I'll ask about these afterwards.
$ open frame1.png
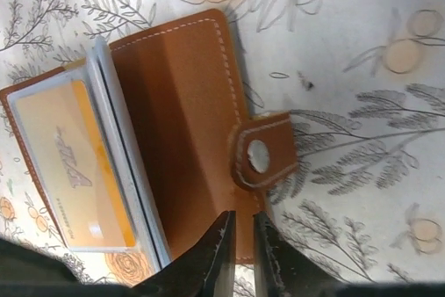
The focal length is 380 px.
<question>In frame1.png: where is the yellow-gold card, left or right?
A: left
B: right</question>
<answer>A: left</answer>
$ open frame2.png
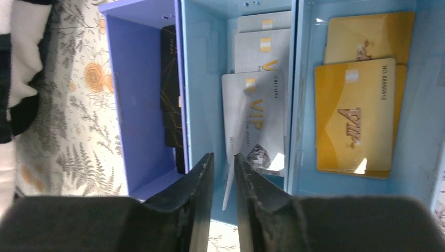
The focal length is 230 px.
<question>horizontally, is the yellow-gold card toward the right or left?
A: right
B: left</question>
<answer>A: right</answer>
